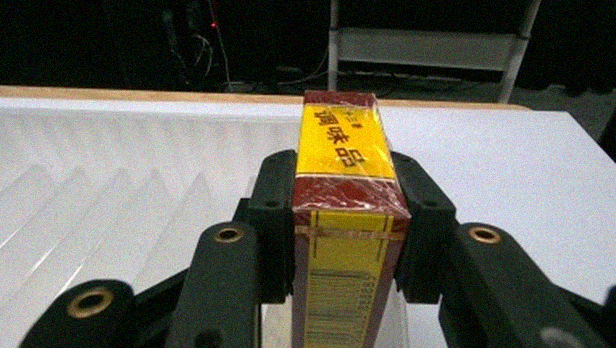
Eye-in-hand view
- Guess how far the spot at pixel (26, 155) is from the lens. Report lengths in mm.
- 201 mm
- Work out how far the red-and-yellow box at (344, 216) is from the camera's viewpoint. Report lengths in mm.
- 75 mm
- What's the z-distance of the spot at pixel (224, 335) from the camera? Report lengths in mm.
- 47 mm
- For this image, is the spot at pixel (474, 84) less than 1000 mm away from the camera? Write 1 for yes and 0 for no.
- 0
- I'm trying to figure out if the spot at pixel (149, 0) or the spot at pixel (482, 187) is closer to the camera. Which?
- The spot at pixel (482, 187)
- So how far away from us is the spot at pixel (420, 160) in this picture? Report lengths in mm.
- 293 mm
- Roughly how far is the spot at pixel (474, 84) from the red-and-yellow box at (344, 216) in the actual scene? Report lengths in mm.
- 2183 mm
